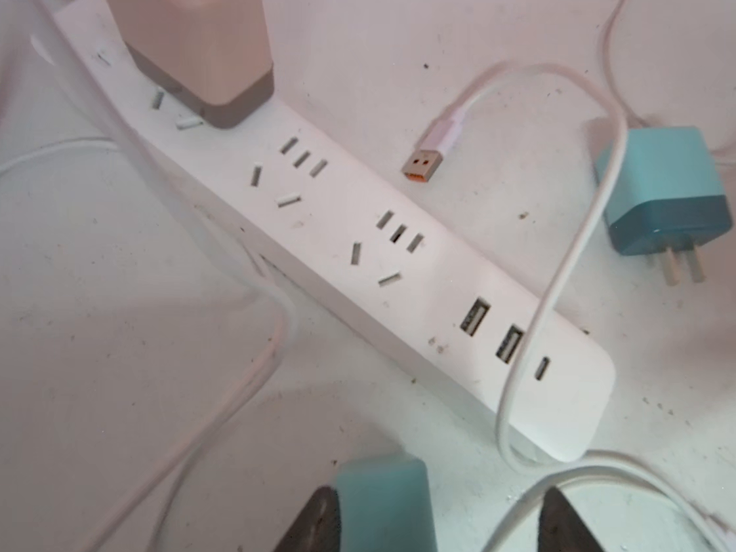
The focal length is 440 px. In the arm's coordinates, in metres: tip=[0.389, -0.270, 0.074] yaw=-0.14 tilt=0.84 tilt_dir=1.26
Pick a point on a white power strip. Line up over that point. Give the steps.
White power strip: pixel (347, 231)
Where the gripper would land: (419, 499)
Error right in the image ≈ -0.023 m
Error up in the image ≈ 0.075 m
Image right, in the arm's axes = (cos(yaw), sin(yaw)) = (cos(-0.14), sin(-0.14)) = (0.990, -0.140)
Image up, in the arm's axes = (-sin(yaw), cos(yaw)) = (0.140, 0.990)
Move = error right × image right + error up × image up = -0.023 × (0.990, -0.140) + 0.075 × (0.140, 0.990) = (-0.012, 0.077) m
Target = tip + move = (0.389, -0.270) + (-0.012, 0.077) = (0.377, -0.193) m
Length of the move = √((-0.012)² + 0.077²) = 0.078 m
Lined up before moving (within 0.02 m)? 0.078 ≥ 0.02, so no
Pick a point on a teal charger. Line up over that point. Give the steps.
Teal charger: pixel (388, 545)
Where the gripper would land: (419, 499)
Error right in the image ≈ -0.008 m
Error up in the image ≈ -0.010 m
Image right, in the arm's axes = (cos(yaw), sin(yaw)) = (cos(-0.14), sin(-0.14)) = (0.990, -0.140)
Image up, in the arm's axes = (-sin(yaw), cos(yaw)) = (0.140, 0.990)
Move = error right × image right + error up × image up = -0.008 × (0.990, -0.140) + (-0.010) × (0.140, 0.990) = (-0.009, -0.009) m
Target = tip + move = (0.389, -0.270) + (-0.009, -0.009) = (0.380, -0.279) m
Length of the move = √((-0.009)² + (-0.009)²) = 0.013 m
Lined up before moving (within 0.02 m)? 0.013 < 0.02, so yes
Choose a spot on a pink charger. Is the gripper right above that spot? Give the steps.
Pink charger: pixel (177, 7)
Where the gripper would land: (419, 499)
Error right in the image ≈ -0.068 m
Error up in the image ≈ 0.110 m
Image right, in the arm's axes = (cos(yaw), sin(yaw)) = (cos(-0.14), sin(-0.14)) = (0.990, -0.140)
Image up, in the arm's axes = (-sin(yaw), cos(yaw)) = (0.140, 0.990)
Move = error right × image right + error up × image up = -0.068 × (0.990, -0.140) + 0.110 × (0.140, 0.990) = (-0.052, 0.118) m
Target = tip + move = (0.389, -0.270) + (-0.052, 0.118) = (0.337, -0.152) m
Length of the move = √((-0.052)² + 0.118²) = 0.129 m
Lined up (within 0.02 m)? 0.129 ≥ 0.02, so no
